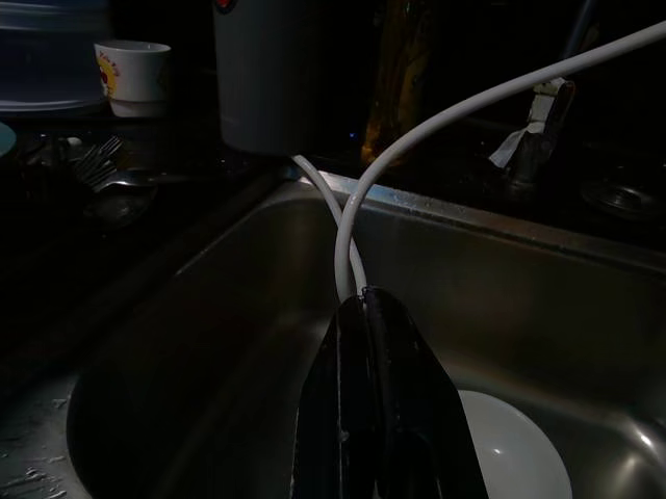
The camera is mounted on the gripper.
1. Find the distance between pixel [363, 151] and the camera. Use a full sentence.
Pixel [363, 151] sits 48.3 centimetres from the camera.
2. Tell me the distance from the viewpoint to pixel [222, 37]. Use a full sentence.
Judging by eye, pixel [222, 37] is 41.3 centimetres from the camera.
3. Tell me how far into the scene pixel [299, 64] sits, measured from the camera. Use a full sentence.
The camera sees pixel [299, 64] at a depth of 41.6 centimetres.
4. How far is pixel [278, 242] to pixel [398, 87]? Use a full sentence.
Pixel [278, 242] and pixel [398, 87] sit about 20.0 centimetres from each other.
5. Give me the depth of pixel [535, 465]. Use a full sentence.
From the lens, pixel [535, 465] is about 38.2 centimetres away.
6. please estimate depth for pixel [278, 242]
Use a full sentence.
In camera coordinates, pixel [278, 242] has a depth of 44.2 centimetres.
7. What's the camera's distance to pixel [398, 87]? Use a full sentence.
Pixel [398, 87] has a depth from the camera of 42.6 centimetres.
